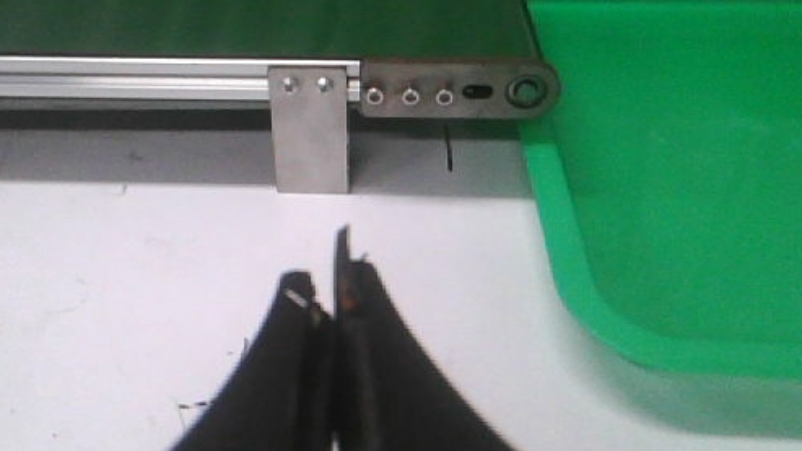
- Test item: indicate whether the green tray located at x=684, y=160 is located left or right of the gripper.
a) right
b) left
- a) right
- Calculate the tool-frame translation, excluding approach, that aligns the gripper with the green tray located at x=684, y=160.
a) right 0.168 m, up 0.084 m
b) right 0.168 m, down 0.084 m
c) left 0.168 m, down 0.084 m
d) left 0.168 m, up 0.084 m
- b) right 0.168 m, down 0.084 m
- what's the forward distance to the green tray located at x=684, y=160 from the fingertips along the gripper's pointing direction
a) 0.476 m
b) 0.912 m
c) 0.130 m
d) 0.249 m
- d) 0.249 m
